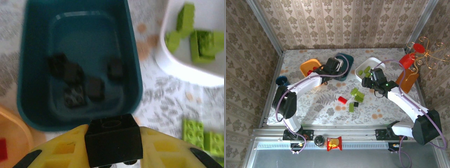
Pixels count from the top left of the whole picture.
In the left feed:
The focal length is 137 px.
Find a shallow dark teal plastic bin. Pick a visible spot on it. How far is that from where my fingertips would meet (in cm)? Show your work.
Where the fingertips would meet: pixel (115, 134), depth ≈ 9.4 cm
Shallow dark teal plastic bin: pixel (53, 120), depth ≈ 20.6 cm
Ahead = object depth − fingertip depth = 20.6 − 9.4 = 11.2 cm
Right of the fingertips ≈ -9.3 cm
Down from the fingertips ≈ 2.2 cm
Distance = √(ahead² + right² + down²) = √(11.2² + (-9.3)² + 2.2²) = 14.7 cm
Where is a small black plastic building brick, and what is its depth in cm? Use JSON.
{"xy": [112, 133], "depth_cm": 7.1}
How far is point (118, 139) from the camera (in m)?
0.070
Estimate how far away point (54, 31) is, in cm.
27.2
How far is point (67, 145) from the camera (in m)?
0.071
